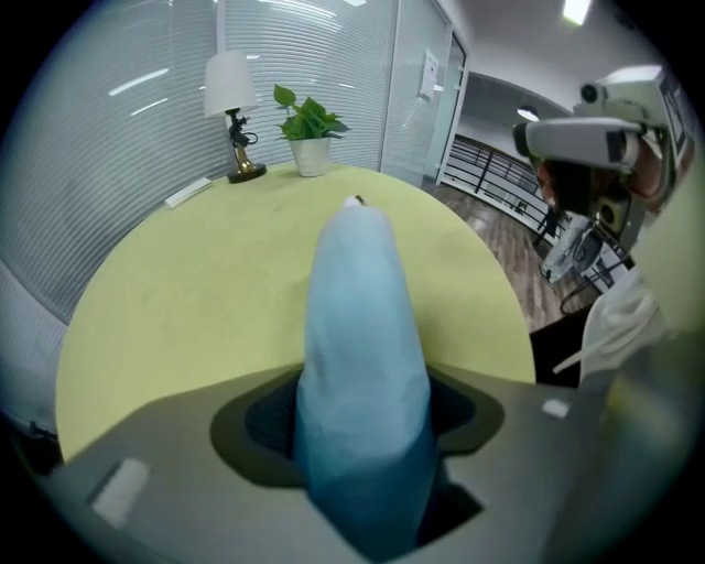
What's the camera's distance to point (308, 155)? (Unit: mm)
Approximately 339 millimetres.

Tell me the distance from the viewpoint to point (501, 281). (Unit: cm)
Approximately 20.4 centimetres.

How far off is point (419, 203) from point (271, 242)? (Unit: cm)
Approximately 31.2 centimetres.

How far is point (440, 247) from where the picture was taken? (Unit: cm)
Approximately 24.1 centimetres.

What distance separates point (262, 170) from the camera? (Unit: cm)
Approximately 42.5 centimetres.

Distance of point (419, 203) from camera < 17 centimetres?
No.

